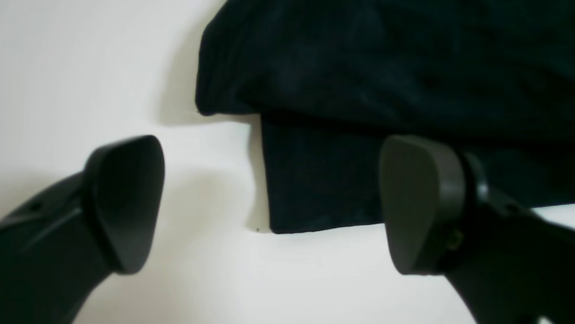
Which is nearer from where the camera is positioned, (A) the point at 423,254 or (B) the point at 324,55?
(A) the point at 423,254

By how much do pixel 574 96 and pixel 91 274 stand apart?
0.218 m

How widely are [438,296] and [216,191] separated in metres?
0.134

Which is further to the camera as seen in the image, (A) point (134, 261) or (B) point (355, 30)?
(B) point (355, 30)

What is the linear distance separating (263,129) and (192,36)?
8.3 cm

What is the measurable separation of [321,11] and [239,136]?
0.083 metres

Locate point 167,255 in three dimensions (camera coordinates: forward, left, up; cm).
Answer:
(19.1, 7.2, -5.6)

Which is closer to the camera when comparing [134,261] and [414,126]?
[134,261]

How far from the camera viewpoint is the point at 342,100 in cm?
17.0

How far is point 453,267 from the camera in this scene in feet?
0.255

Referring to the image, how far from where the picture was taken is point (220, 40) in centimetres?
18.2

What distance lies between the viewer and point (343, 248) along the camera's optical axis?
0.175 meters

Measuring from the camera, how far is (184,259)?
0.189m

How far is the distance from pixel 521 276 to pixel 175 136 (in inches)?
7.38

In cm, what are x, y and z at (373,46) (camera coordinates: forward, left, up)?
(17.6, -4.5, 6.1)

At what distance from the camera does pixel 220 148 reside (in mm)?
198

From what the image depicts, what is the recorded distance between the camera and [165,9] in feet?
0.729

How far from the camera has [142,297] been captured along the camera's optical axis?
0.190 m

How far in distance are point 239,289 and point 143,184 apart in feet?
0.365

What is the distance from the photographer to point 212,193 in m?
0.194

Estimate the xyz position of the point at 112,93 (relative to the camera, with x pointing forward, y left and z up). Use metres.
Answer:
(0.218, 0.118, 0.046)
